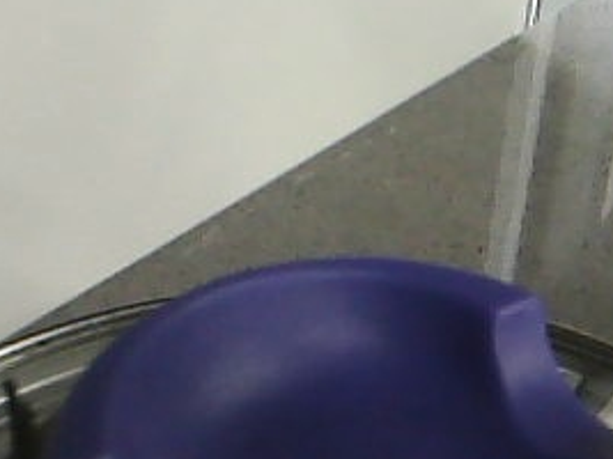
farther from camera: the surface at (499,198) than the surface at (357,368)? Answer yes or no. yes
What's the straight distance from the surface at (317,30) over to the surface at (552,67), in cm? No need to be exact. The distance from the surface at (317,30) to the surface at (552,67) is 23 centimeters.
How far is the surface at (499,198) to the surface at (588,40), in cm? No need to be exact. Straight-line distance, the surface at (499,198) to the surface at (588,40): 24 centimeters.
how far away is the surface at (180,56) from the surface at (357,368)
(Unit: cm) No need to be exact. As the crow flies, the surface at (357,368) to the surface at (180,56) is 42 centimeters.
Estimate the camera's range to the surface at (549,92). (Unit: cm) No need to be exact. The surface at (549,92) lies at roughly 73 centimeters from the camera.
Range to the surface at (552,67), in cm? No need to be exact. The camera depth at the surface at (552,67) is 76 centimeters.
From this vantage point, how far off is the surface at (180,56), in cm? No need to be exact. From where the picture was taken, the surface at (180,56) is about 52 centimeters away.
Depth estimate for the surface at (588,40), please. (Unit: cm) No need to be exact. The z-distance from the camera to the surface at (588,40) is 80 centimeters.
